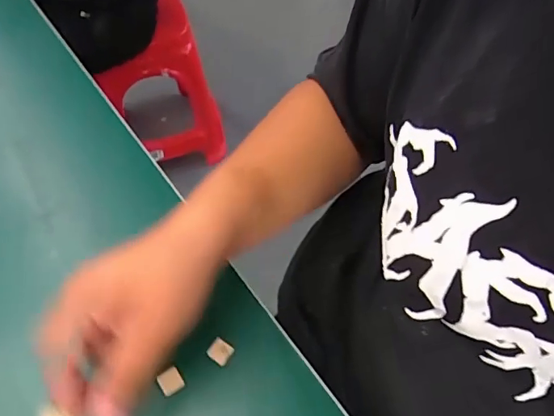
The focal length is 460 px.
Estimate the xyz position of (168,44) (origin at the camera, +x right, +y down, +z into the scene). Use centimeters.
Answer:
(-25.9, -38.9, 110.2)

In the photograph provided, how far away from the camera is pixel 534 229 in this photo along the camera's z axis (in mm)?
226

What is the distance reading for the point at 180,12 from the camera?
1131mm

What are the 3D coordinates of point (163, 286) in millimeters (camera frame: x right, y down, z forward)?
(-73, 50, 295)

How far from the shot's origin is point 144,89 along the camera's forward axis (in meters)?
1.502

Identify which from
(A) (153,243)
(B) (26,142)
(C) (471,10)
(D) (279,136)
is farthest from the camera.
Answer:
(B) (26,142)

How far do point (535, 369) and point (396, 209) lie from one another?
0.117 m

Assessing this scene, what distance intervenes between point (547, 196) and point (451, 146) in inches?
2.22

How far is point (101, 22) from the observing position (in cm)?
94.7

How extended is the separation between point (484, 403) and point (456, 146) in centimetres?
15.9

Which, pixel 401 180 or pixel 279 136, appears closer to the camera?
pixel 401 180

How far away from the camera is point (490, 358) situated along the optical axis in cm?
28.0

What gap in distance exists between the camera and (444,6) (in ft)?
0.832

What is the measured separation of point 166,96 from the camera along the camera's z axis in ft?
5.139

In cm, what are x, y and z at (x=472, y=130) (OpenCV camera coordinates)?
(10.1, -4.0, 24.4)

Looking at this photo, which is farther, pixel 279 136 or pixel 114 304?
pixel 279 136

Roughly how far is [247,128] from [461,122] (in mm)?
1505

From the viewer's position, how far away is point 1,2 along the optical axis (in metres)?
0.598

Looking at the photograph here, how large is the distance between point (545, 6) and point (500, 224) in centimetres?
10.2

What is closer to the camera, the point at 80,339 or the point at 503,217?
the point at 503,217

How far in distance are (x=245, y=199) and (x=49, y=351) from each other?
159 millimetres

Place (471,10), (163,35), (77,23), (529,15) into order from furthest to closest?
(163,35) > (77,23) > (471,10) > (529,15)

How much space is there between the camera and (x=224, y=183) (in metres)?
0.337
